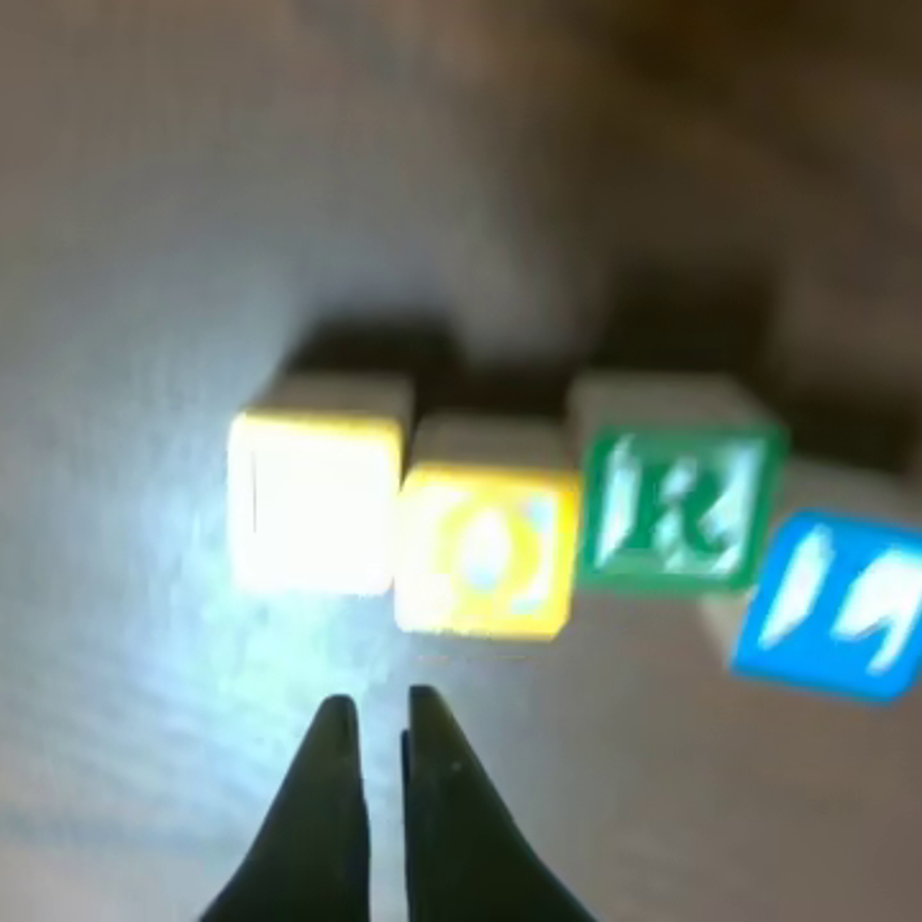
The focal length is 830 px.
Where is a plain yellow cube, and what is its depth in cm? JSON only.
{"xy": [313, 503], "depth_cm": 14.4}
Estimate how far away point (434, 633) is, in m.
0.182
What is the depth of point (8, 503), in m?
0.186
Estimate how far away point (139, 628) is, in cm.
19.2
